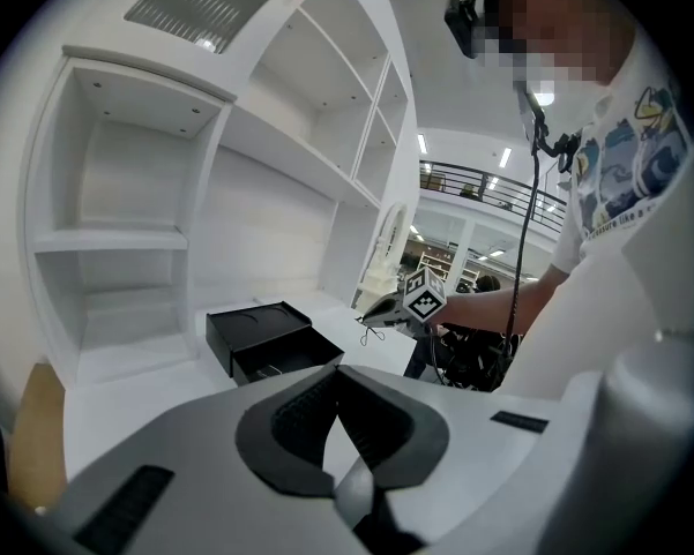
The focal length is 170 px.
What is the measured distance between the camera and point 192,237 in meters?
0.22

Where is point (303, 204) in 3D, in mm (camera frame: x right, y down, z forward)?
(-184, -311, 697)

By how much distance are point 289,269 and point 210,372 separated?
0.54 m

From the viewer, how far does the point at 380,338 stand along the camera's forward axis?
661 millimetres

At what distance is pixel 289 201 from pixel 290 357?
559mm

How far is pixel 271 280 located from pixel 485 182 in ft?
16.02

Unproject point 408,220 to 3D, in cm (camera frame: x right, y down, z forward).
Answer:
(76.7, -70.8, 207.9)

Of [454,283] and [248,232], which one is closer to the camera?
[248,232]

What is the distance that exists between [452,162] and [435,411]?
5.25 meters

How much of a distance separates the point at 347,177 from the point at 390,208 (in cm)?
117.6

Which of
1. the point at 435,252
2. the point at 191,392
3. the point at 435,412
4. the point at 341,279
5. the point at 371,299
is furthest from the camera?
the point at 435,252

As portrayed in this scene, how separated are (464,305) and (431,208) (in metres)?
4.17

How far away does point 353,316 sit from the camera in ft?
2.57

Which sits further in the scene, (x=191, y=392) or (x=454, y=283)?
(x=454, y=283)

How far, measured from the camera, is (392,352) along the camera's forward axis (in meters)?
0.59

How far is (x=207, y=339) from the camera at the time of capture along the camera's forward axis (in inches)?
13.31

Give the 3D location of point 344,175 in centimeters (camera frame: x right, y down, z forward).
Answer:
(-0.4, -30.8, 48.6)

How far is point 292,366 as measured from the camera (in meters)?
0.38

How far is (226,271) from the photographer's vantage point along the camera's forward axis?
508 millimetres

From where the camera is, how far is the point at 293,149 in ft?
1.16

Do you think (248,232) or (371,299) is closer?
(248,232)

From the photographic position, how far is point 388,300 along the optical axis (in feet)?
1.41

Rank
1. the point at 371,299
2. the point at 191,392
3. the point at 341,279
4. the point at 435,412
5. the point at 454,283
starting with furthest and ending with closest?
the point at 454,283 → the point at 371,299 → the point at 341,279 → the point at 191,392 → the point at 435,412
